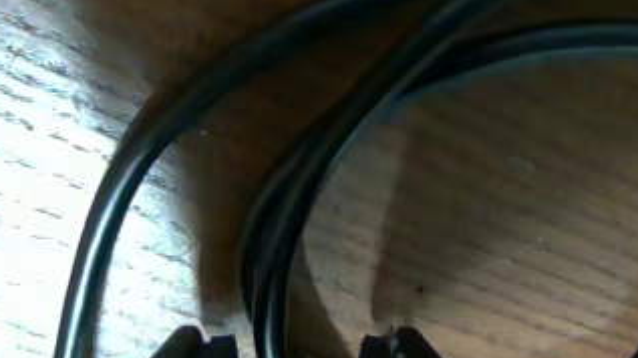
### Would you say pixel (278, 3) sits under 200 millimeters away from the camera?
yep

### How much distance separates the camera from pixel (475, 244)?
100 millimeters

### What's the distance to pixel (184, 27) from the camera position?
78 millimeters

### Find the depth of pixel (99, 248).
91 millimeters

### Depth estimate for pixel (162, 228), please.
93 millimeters

### What distance separates pixel (278, 3) from pixel (184, 27)?
12 millimeters

### Need depth of pixel (93, 300) from the camera.
96 millimeters

